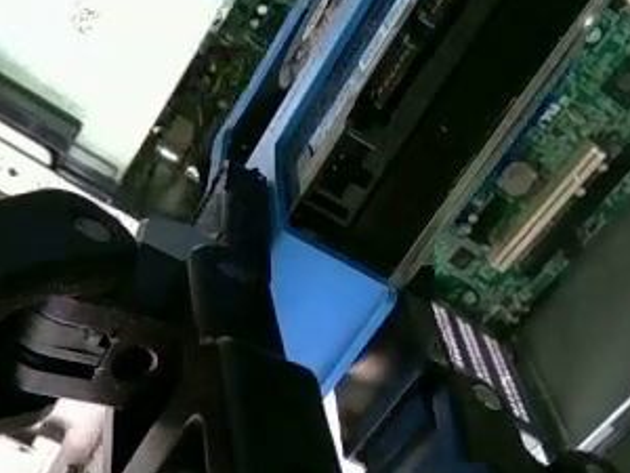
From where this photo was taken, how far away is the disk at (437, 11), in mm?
about 147 mm

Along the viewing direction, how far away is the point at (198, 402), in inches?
about 3.6 in

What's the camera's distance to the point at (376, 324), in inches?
about 5.9 in

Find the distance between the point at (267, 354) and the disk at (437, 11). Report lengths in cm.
about 7.6 cm

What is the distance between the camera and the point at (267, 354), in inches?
about 3.8 in

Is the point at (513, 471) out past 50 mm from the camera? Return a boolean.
true

